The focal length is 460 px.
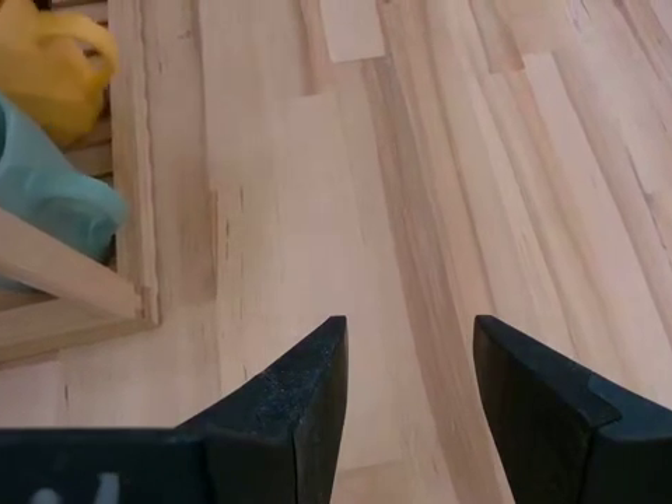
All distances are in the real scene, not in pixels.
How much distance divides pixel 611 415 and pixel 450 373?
19.7 centimetres

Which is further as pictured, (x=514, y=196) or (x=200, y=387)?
(x=514, y=196)

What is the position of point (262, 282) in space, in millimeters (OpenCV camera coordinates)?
(-43, 18, 277)

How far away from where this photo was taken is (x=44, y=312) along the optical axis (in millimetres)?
253

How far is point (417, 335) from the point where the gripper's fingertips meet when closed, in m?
0.154

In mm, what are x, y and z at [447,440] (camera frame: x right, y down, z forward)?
(59, 100, 236)

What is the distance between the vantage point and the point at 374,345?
10.12 inches

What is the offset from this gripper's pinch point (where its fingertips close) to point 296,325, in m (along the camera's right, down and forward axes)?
(-0.042, 0.023, 0.157)

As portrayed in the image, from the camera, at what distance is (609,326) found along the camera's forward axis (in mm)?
249

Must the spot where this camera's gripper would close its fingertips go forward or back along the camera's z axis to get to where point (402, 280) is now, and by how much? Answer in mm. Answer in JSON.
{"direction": "forward", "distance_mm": 162}

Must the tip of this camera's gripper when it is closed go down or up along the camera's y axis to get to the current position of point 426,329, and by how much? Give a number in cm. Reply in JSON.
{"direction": "down", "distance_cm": 2.5}

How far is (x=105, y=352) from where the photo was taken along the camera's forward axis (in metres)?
0.269

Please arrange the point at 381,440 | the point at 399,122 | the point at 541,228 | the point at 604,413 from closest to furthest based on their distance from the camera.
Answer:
the point at 604,413 → the point at 381,440 → the point at 541,228 → the point at 399,122

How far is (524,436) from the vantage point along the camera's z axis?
0.077 metres

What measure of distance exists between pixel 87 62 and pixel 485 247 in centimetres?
26.2

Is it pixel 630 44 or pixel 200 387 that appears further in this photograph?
pixel 630 44

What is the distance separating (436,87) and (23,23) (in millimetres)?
241

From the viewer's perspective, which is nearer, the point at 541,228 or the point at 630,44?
the point at 541,228

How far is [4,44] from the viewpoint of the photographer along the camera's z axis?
0.234 meters

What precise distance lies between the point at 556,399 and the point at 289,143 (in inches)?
10.66

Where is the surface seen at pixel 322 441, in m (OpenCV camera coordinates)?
(-0.002, 0.032, 0.078)

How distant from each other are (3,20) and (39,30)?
0.015 m

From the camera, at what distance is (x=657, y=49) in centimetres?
31.5

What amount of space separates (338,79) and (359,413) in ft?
0.746

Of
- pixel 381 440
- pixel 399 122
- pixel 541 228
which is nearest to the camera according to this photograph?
pixel 381 440

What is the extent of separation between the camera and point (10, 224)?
172mm

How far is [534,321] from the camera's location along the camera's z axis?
0.832 feet
